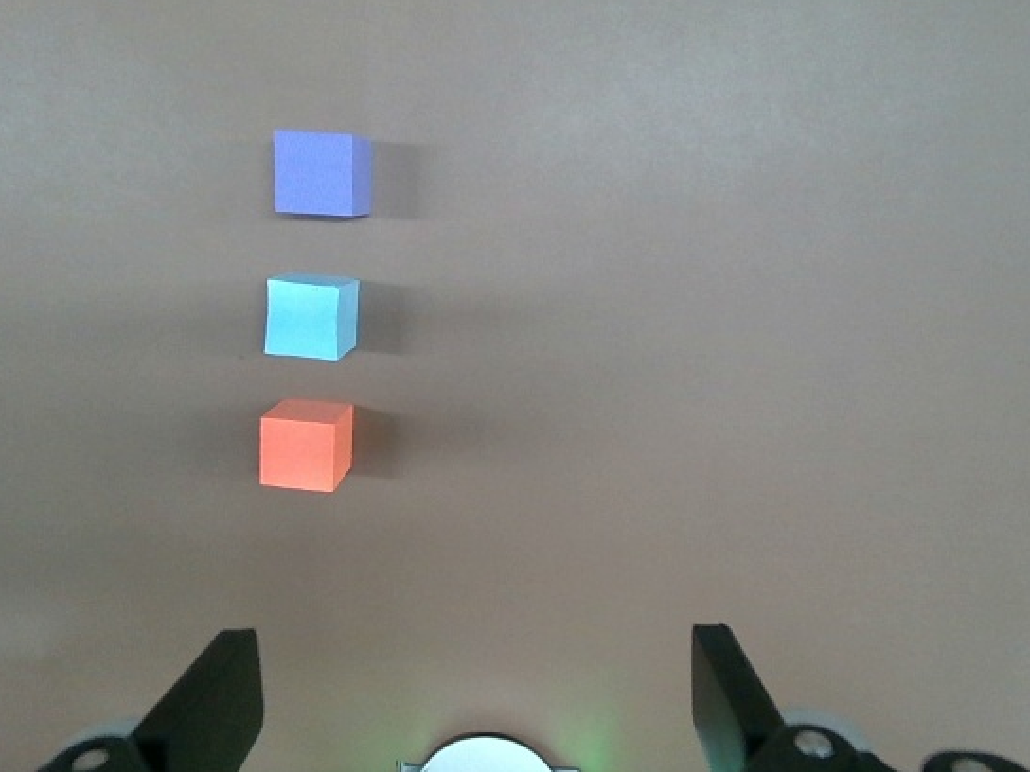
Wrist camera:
[request] If a hand at the photo's centre reaches for the blue block @ [324, 169], does it go right or left?
[reply] Left.
[request] With pixel x increasing to the right, is the image centre's x minus the orange block @ [303, 434]'s x-coordinate negative or positive?
[reply] Positive.
[request] In a horizontally flipped, selfie-style version of this photo, is the blue block @ [324, 169] on the left or right?
[reply] Right.
